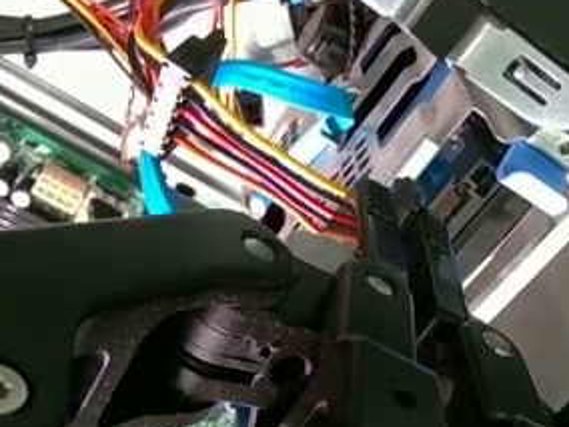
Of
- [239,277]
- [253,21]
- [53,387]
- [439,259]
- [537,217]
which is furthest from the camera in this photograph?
[253,21]

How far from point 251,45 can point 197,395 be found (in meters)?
0.231

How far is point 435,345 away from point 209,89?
0.313 feet

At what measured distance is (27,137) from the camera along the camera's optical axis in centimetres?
32.5

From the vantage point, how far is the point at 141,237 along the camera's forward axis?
101 mm

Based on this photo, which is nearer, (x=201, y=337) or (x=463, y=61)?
(x=201, y=337)

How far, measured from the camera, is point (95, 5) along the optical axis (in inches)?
9.72

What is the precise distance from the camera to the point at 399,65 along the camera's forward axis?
0.779 feet

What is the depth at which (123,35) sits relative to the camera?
0.245 metres

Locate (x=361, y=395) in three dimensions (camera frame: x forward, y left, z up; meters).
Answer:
(0.088, -0.009, -0.021)

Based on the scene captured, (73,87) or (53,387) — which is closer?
(53,387)

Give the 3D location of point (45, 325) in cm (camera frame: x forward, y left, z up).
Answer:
(8.0, 2.4, -1.1)

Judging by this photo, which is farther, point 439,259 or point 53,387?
point 439,259

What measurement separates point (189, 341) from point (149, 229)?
0.017m

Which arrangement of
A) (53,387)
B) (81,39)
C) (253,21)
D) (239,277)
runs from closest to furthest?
(53,387) → (239,277) → (81,39) → (253,21)

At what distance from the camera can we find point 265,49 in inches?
12.73

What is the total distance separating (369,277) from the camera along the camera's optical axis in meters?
0.122

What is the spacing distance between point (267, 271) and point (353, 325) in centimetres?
1.4

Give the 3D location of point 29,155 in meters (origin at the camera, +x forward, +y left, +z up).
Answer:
(0.327, 0.102, 0.022)

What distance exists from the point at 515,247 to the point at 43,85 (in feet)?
0.682

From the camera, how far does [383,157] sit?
208mm

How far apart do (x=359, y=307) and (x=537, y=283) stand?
0.653ft

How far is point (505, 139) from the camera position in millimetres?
175
